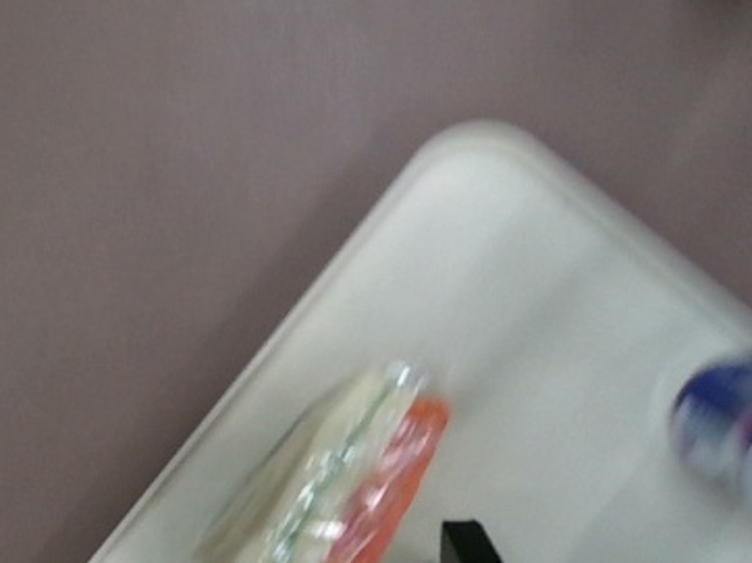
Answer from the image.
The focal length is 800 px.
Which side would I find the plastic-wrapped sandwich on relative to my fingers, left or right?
right

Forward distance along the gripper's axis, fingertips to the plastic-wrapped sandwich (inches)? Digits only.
4.9

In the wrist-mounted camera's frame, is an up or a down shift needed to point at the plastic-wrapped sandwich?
down

